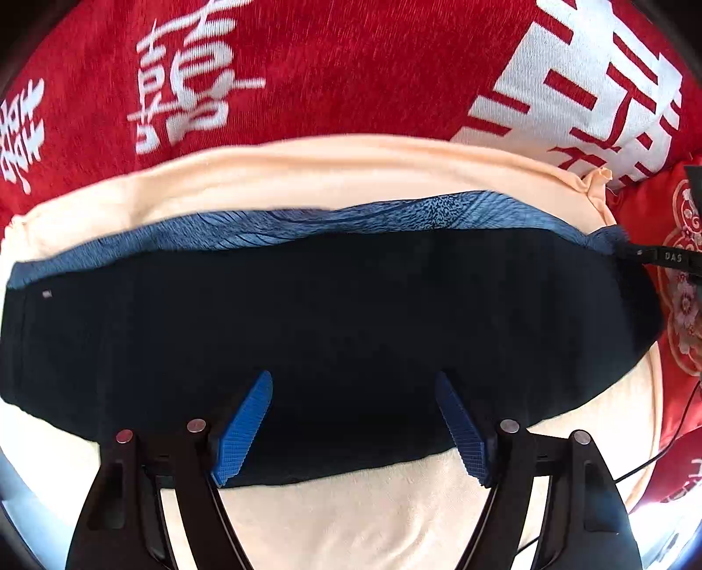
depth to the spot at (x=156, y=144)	16 centimeters
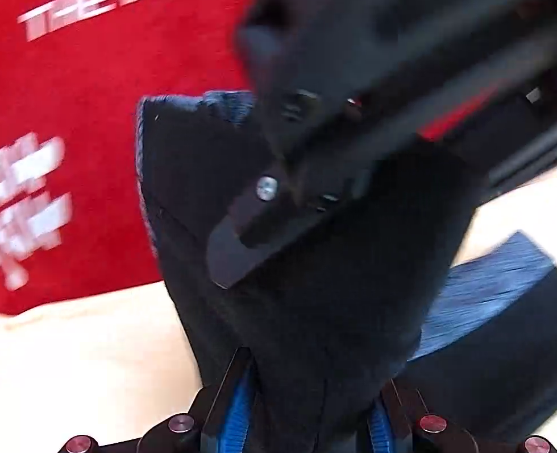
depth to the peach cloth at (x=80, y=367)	33 centimeters
